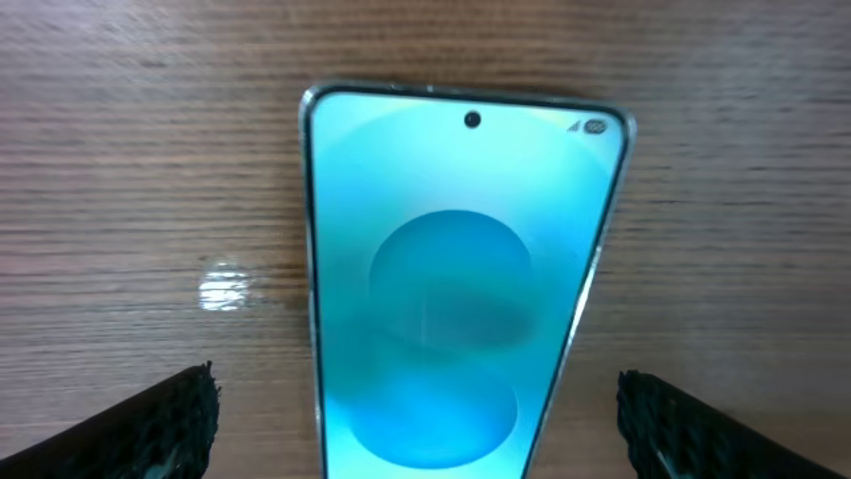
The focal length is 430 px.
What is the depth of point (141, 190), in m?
0.098
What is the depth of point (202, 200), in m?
0.100
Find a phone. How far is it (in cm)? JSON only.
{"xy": [462, 178], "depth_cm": 9.5}
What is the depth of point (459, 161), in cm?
9.3
